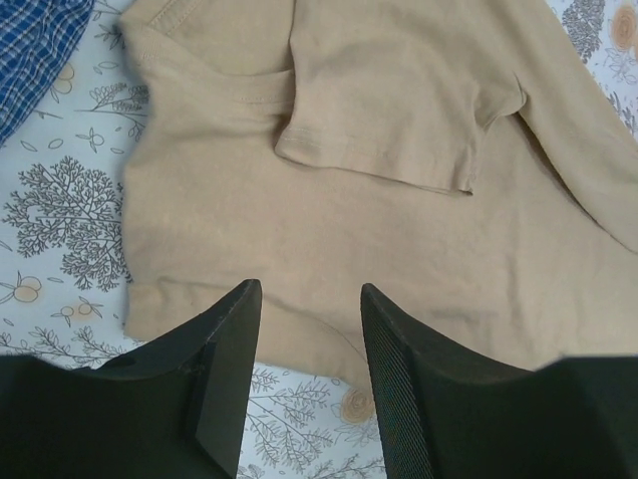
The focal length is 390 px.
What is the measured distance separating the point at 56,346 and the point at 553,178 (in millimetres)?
417

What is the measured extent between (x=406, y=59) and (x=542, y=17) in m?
0.142

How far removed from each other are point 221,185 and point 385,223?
127 millimetres

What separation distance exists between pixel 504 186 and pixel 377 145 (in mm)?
140

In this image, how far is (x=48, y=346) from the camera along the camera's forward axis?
0.220m

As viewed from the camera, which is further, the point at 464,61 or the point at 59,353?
the point at 464,61

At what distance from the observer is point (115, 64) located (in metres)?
0.207

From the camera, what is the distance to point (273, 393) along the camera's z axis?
0.292 metres

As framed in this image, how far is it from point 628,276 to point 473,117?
333 millimetres

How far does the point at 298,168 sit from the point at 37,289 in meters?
0.168

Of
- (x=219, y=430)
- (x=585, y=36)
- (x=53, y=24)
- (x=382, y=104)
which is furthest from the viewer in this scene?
(x=585, y=36)

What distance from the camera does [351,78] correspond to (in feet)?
0.800

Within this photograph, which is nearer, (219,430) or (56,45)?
(219,430)

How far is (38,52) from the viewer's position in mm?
160

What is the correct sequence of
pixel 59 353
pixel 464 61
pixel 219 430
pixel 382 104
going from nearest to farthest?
pixel 219 430 < pixel 59 353 < pixel 382 104 < pixel 464 61

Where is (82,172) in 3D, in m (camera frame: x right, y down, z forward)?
(-0.129, -0.037, 0.210)

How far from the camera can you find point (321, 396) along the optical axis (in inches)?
12.27

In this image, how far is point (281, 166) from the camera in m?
0.256

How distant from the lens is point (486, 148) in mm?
326

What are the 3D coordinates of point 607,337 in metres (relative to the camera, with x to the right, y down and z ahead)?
(0.354, 0.121, 0.482)

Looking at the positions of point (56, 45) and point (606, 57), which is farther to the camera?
point (606, 57)

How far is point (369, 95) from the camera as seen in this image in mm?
255

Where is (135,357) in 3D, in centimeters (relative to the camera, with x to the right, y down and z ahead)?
(-3.6, 2.3, 7.6)
